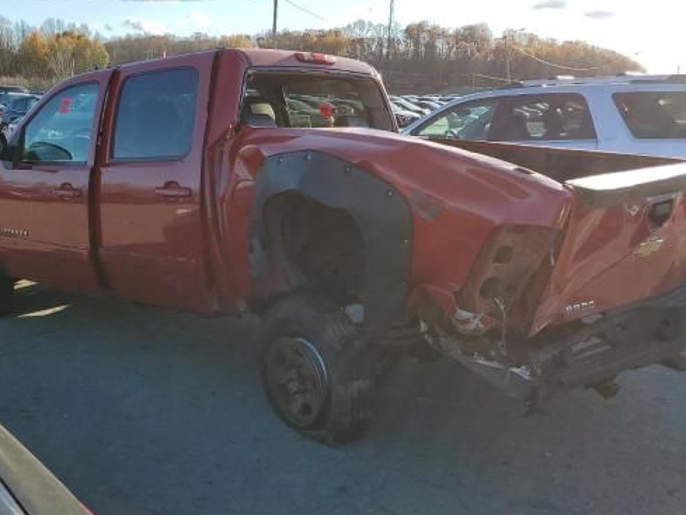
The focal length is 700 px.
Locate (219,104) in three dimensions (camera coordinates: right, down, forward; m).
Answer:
(-0.70, -0.87, 3.93)

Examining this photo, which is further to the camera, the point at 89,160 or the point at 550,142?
the point at 550,142

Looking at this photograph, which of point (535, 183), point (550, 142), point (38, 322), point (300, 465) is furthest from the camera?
point (550, 142)

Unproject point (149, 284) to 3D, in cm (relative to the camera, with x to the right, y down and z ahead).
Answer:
(-123, 17, 438)

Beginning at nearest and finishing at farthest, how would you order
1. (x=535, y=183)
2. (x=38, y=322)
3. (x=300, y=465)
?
1. (x=535, y=183)
2. (x=300, y=465)
3. (x=38, y=322)

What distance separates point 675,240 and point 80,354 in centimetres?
384

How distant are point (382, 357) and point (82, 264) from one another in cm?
232

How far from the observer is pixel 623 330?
11.4ft

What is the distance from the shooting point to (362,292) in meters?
3.26

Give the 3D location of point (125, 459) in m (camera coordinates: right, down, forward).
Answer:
(-1.10, 1.02, 3.48)

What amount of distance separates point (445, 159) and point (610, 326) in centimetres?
115

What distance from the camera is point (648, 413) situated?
13.6 feet

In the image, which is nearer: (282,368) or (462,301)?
(462,301)

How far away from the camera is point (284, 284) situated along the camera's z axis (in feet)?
12.0

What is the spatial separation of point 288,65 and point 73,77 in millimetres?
1602

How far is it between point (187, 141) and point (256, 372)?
1.60 meters

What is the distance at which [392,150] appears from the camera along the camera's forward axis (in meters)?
3.12

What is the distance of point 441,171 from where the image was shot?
2.99 m

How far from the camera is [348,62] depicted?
494 cm

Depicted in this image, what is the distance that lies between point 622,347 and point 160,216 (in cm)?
262

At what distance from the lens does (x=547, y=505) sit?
316 cm

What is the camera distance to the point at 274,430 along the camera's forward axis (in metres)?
3.81

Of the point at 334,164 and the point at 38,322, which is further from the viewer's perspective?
the point at 38,322
